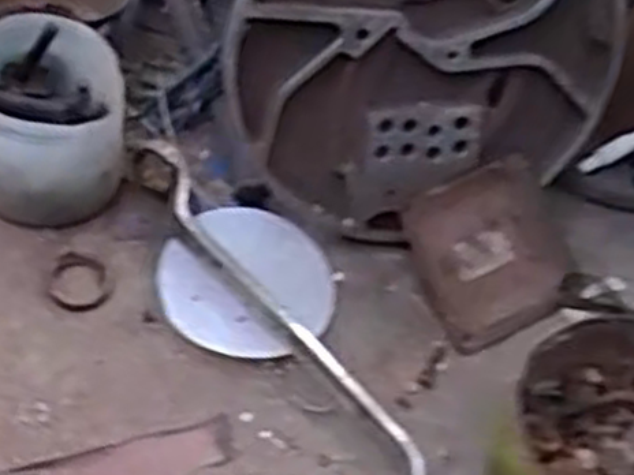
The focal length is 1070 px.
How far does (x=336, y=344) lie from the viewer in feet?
2.751

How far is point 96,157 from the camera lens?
796 millimetres

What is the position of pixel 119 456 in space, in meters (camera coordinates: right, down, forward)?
(-0.136, 0.151, 0.728)

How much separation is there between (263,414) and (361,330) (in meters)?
0.115

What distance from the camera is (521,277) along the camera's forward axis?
0.876m

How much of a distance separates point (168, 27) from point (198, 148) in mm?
167

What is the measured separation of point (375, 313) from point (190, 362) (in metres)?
0.157

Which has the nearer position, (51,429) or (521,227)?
(51,429)

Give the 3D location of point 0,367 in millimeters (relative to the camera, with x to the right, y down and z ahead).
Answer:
(-230, 96, 756)

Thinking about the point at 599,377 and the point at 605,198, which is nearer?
the point at 599,377

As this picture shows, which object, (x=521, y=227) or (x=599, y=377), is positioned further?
(x=521, y=227)

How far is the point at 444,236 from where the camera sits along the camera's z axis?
2.854ft

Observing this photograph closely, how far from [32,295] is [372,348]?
0.862 ft

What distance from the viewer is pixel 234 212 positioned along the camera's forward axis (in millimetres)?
868

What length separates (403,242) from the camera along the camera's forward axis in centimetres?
87.3

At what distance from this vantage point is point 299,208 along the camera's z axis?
2.834 feet

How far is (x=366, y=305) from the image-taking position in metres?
0.859

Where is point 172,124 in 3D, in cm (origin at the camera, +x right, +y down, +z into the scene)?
(-12.7, -9.9, 92.8)

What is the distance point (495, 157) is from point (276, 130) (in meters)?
0.172

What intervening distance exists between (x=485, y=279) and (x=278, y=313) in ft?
0.577

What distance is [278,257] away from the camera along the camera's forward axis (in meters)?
0.863
